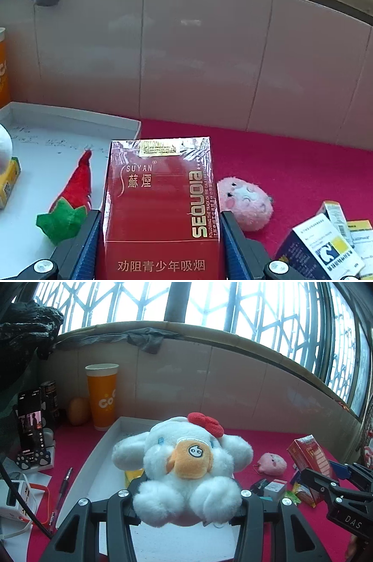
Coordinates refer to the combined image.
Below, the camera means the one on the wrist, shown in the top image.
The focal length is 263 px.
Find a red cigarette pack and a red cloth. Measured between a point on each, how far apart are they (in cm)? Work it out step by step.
Red cigarette pack: pixel (160, 226), depth ≈ 10.4 cm
Red cloth: pixel (332, 165), depth ≈ 38.2 cm
Gap across the image ≈ 30.0 cm
Depth gap = 38.2 - 10.4 = 27.8 cm
Total distance = √(gap across the image² + depth gap²) = √(30.0² + 27.8²) = 40.9 cm
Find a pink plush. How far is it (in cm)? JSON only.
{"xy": [245, 202], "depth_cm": 26.2}
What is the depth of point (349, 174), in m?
0.364
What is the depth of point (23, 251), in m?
0.236
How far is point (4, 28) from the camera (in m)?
0.365
